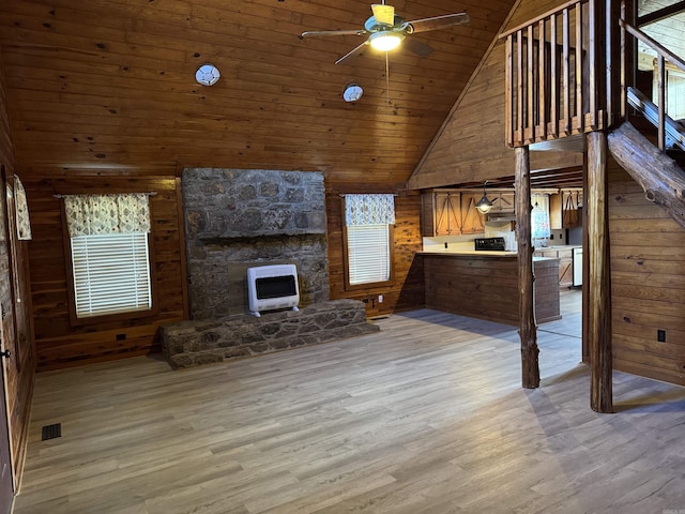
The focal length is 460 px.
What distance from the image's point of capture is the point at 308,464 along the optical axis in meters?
3.14

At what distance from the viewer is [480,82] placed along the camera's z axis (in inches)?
258

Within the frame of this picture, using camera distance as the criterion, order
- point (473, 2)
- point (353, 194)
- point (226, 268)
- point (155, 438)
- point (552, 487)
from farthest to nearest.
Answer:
point (353, 194) > point (226, 268) > point (473, 2) > point (155, 438) > point (552, 487)

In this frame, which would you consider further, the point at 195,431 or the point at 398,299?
the point at 398,299

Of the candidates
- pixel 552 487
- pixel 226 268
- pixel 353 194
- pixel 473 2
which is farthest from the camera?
pixel 353 194

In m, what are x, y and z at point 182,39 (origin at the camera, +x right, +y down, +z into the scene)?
(-1.62, -2.20, 4.66)

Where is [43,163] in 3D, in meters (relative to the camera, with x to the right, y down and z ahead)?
(-3.58, -1.12, 5.53)

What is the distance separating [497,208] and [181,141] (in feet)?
19.6

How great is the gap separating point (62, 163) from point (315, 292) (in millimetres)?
3877

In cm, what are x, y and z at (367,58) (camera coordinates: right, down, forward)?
(31, -242, 563)

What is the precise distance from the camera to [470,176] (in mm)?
6746

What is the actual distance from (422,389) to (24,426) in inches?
136

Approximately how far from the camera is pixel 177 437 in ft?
12.0

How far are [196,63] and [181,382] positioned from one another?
3.45 m

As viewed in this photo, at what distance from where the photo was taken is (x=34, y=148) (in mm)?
5297

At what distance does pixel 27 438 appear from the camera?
3.74 meters

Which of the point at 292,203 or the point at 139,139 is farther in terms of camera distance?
the point at 292,203

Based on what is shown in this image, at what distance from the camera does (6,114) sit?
468cm

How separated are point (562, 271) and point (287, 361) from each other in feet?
21.9

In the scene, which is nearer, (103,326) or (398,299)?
(103,326)

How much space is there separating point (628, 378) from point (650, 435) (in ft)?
4.40

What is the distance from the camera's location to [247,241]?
22.4 feet

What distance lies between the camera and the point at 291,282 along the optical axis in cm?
688
